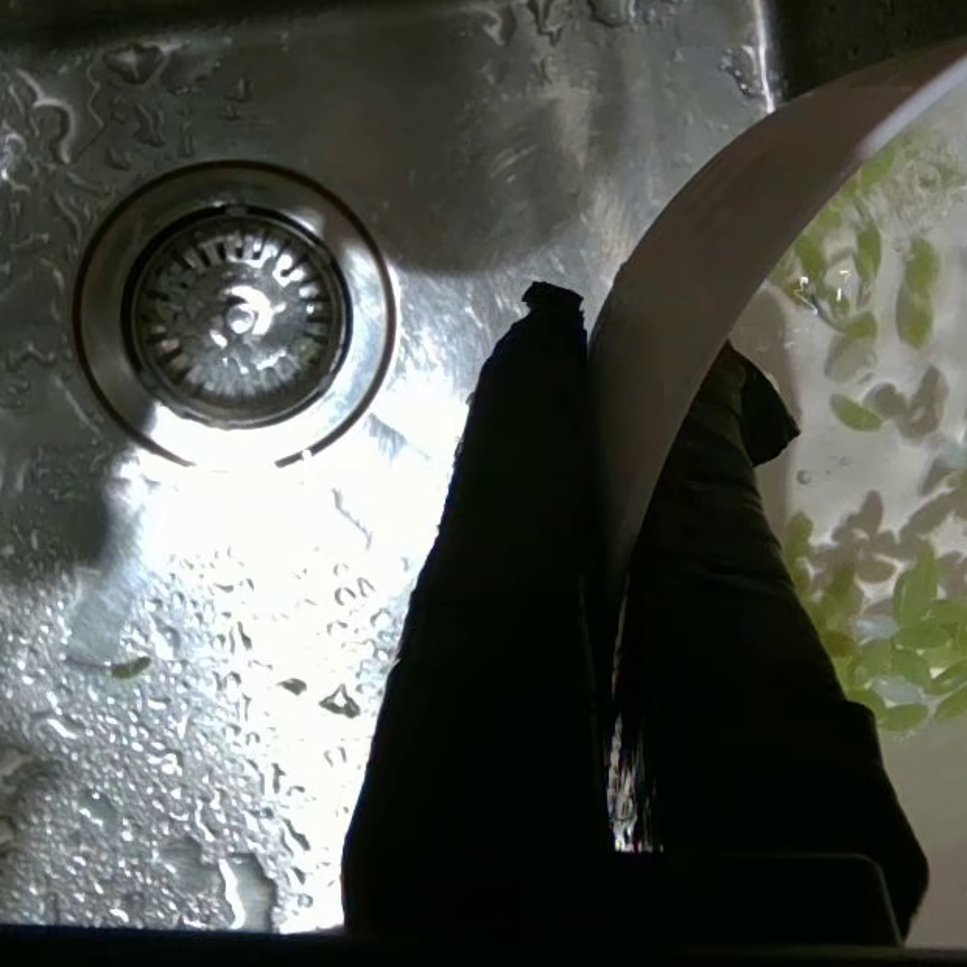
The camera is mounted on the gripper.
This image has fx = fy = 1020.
Could you tell me the width of the sink drain at (231, 291)? I need it in millimeters. Answer in JSON.
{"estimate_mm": 114}
